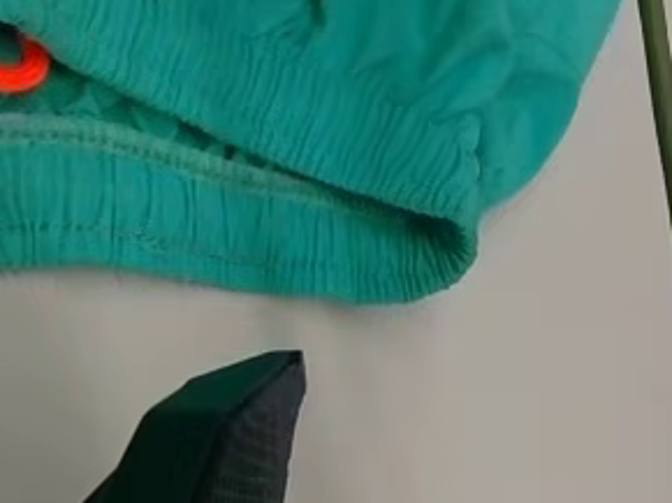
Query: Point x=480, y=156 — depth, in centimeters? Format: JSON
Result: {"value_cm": 24.0}
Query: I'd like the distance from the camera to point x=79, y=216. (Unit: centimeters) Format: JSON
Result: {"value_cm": 18.2}
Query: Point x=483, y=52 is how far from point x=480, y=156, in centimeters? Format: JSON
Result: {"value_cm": 2.9}
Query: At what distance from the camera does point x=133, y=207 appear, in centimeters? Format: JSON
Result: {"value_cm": 19.0}
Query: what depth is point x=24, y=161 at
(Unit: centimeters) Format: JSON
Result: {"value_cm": 17.7}
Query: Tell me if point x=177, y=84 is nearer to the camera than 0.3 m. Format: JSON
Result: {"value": true}
